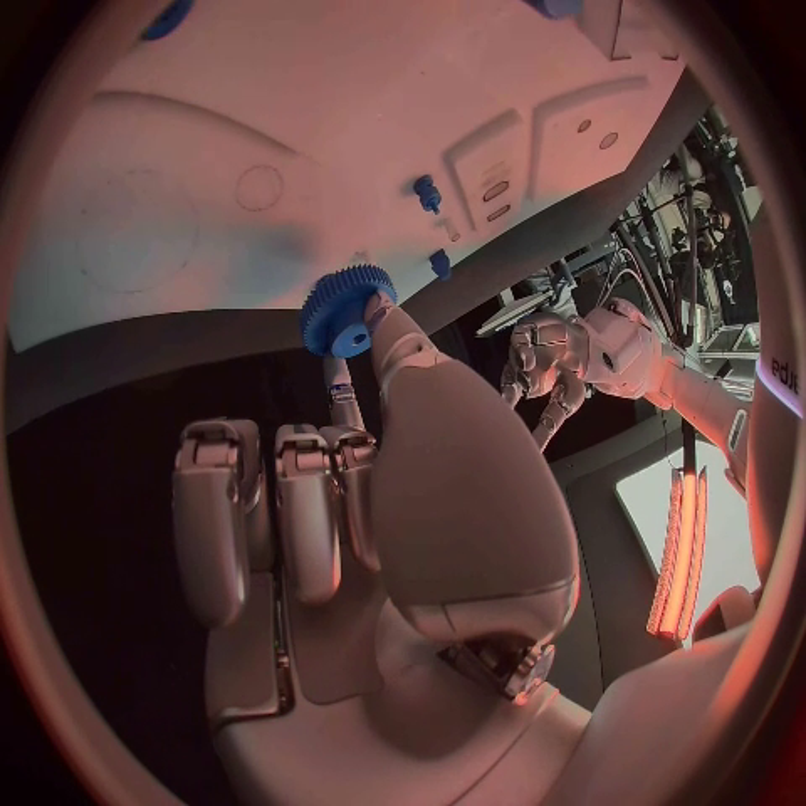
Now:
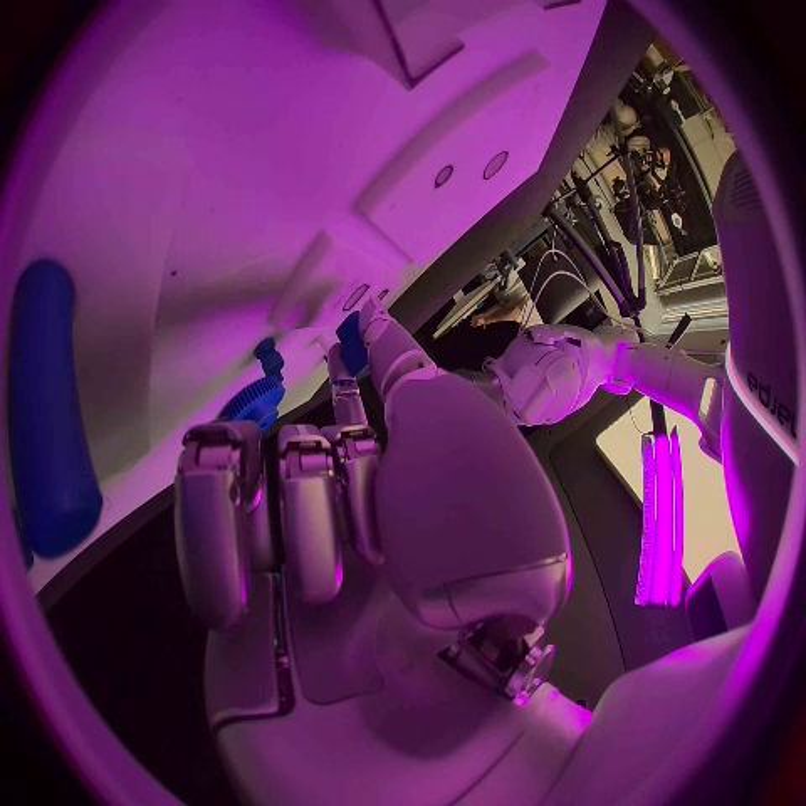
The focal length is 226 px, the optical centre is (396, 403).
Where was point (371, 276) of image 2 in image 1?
[513, 180]
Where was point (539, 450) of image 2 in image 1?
[558, 480]
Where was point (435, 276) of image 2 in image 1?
[525, 237]
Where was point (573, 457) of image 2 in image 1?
[590, 496]
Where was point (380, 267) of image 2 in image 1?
[520, 177]
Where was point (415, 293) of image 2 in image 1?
[506, 245]
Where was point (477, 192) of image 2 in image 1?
[590, 158]
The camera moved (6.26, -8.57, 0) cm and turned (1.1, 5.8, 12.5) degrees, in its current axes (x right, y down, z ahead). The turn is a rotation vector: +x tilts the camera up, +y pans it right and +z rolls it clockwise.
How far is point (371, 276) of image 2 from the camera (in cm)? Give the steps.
In image 1: (513, 180)
Lens distortion: too large to triangulate
Estimated depth ≈ 14.0 cm
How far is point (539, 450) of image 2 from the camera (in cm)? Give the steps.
In image 1: (558, 480)
Lens distortion: too large to triangulate
Estimated depth ≈ 234.3 cm
